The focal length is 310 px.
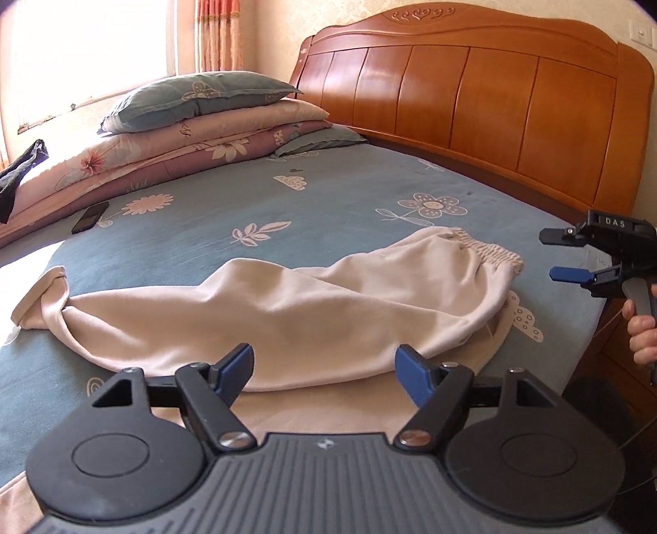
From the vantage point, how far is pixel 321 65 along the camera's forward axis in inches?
55.38

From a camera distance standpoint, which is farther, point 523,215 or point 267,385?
point 523,215

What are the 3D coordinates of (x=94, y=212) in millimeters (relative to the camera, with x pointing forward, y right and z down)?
(569, -553, -158)

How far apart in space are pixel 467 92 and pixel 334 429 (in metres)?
1.042

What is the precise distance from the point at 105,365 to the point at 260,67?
2788 mm

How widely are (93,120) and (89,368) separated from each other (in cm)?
232.5

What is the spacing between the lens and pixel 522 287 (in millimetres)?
427

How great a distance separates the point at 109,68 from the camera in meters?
1.462

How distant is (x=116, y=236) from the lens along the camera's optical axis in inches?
19.11

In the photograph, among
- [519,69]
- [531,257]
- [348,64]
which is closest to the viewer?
[531,257]

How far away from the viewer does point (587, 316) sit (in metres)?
0.371

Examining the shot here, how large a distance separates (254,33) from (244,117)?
208.3cm

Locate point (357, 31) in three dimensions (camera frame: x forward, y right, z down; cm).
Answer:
(116.6, 15.9, -123.9)

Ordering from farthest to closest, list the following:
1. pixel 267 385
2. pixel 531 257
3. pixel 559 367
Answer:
1. pixel 531 257
2. pixel 559 367
3. pixel 267 385

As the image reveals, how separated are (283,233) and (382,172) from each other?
43.7 cm

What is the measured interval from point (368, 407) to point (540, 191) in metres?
0.796

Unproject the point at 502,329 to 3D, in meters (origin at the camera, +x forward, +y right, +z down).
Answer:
(0.326, 0.216, 0.063)

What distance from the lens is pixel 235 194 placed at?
64.0cm

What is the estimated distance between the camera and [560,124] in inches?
22.79

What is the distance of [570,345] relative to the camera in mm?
327

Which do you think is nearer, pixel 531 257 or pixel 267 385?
pixel 267 385

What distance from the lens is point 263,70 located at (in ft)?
7.171
